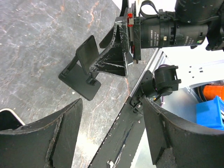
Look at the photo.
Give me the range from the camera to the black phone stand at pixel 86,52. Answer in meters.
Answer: 0.294 m
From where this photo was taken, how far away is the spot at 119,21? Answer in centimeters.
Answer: 18.4 cm
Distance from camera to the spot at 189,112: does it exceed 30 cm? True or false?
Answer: true
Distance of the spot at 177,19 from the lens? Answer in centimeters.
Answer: 20.8 cm
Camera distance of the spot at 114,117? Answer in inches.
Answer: 16.8 in
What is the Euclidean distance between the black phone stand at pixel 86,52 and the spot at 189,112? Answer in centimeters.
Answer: 61.5 cm
